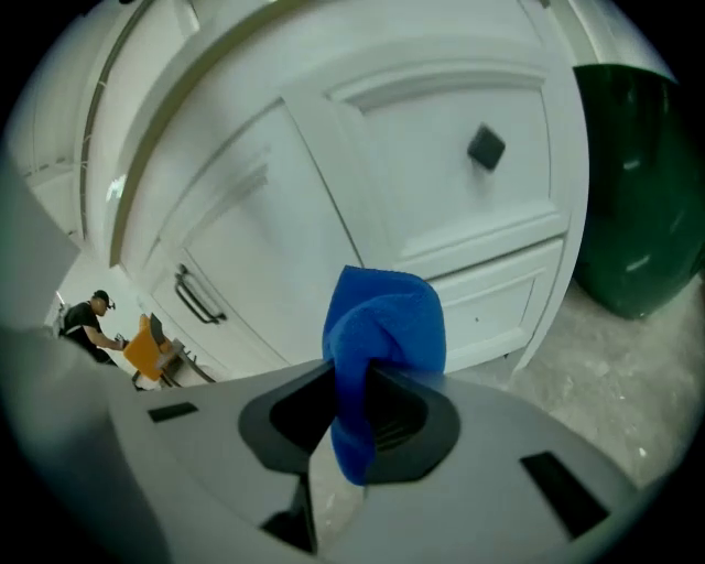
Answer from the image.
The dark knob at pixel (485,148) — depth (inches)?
About 3.7 inches.
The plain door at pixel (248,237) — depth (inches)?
About 6.7 inches.
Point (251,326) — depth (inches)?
About 10.7 inches.
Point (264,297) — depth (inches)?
About 8.9 inches.
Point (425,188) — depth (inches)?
About 5.0 inches.
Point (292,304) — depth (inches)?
About 9.0 inches.
